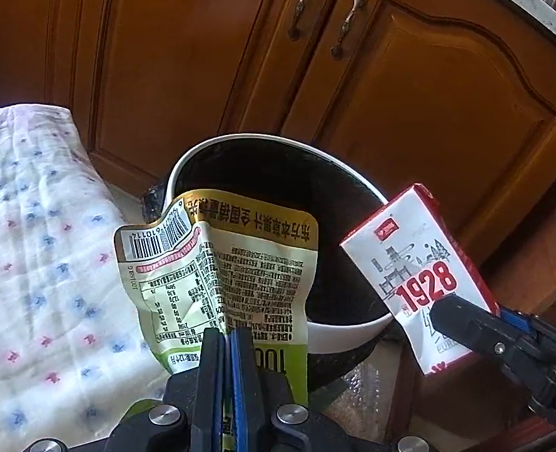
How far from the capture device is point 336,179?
314 millimetres

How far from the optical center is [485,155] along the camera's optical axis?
1.666ft

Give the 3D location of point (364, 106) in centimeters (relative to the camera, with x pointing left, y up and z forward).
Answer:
(-12.9, 17.0, 53.8)

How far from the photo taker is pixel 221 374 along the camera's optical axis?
0.096m

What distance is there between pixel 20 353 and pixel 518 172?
2.074 ft

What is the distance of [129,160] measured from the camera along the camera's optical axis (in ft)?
2.575

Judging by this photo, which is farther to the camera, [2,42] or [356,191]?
[2,42]

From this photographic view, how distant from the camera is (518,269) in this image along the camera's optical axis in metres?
0.698

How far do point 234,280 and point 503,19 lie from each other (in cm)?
49.3

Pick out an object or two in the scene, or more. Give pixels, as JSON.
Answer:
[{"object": "carton", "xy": [421, 276]}, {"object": "white-rimmed trash bin", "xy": [346, 336]}]

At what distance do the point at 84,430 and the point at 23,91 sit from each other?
0.946m

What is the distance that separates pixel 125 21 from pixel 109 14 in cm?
4.2

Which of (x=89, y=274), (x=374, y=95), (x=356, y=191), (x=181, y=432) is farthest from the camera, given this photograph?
(x=374, y=95)

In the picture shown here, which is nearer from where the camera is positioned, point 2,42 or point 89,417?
point 89,417

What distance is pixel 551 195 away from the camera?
2.118 feet

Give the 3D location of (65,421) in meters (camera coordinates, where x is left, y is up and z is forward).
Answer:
(0.098, -0.095, 0.150)

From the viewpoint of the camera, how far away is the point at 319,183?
31.6 cm

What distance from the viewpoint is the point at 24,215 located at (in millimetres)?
221
